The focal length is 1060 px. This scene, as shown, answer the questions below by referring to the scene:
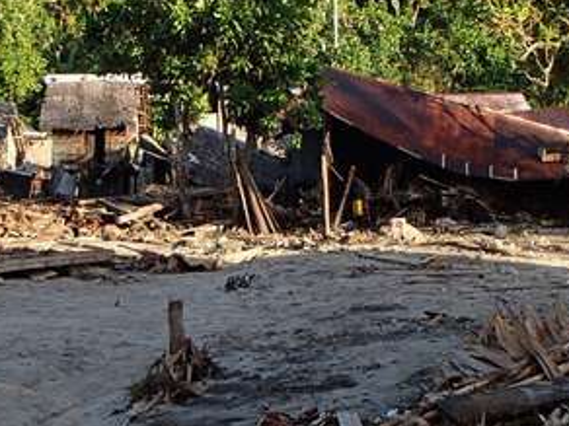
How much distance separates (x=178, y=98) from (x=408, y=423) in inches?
635

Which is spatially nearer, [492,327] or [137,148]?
[492,327]

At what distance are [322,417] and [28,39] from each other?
129ft

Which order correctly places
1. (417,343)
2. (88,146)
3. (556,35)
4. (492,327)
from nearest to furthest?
1. (492,327)
2. (417,343)
3. (556,35)
4. (88,146)

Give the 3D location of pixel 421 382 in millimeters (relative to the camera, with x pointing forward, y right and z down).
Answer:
(7874, 1014, 1247)

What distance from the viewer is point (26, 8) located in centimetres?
4406

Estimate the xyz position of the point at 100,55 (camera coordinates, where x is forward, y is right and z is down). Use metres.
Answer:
(22.30, -3.86, -3.32)

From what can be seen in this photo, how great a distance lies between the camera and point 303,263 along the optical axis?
17.4 meters

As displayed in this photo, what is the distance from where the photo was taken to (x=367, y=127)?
75.2 feet

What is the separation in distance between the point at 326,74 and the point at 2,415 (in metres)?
15.3

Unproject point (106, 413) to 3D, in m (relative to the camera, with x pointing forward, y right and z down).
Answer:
(8.78, -1.46, 1.64)

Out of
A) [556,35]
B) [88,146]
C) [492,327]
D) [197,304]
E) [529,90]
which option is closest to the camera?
[492,327]

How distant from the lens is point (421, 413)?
6582mm

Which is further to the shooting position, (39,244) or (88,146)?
(88,146)

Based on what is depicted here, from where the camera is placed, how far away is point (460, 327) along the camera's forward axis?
10.6m

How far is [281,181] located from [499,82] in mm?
11330

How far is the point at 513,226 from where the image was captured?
74.3 ft

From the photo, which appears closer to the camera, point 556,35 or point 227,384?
point 227,384

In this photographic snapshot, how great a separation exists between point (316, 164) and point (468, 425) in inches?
800

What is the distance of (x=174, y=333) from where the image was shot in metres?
9.16

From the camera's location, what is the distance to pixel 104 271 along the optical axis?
1786 cm

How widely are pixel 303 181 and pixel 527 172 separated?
6.12 m

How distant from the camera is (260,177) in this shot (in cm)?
2805
